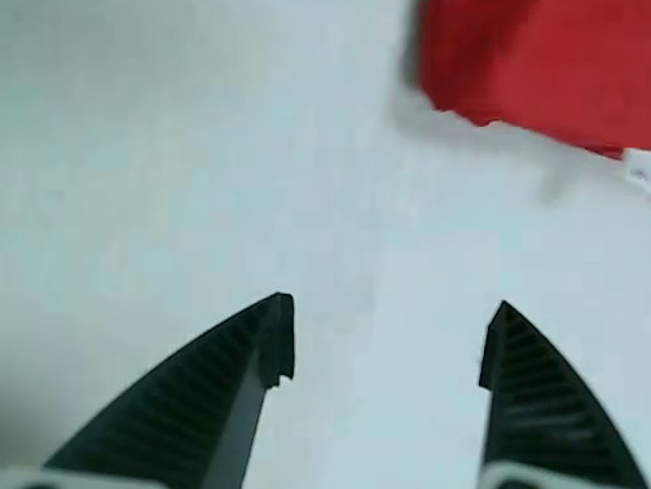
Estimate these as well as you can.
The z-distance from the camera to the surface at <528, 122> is 8.5 inches.
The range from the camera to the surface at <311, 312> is 9.6 inches.
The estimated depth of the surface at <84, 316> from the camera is 9.2 inches.
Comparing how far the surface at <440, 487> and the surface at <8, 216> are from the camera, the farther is the surface at <440, 487>.
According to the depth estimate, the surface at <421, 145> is 9.4 inches from the camera.
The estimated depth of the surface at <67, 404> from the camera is 9.4 inches.
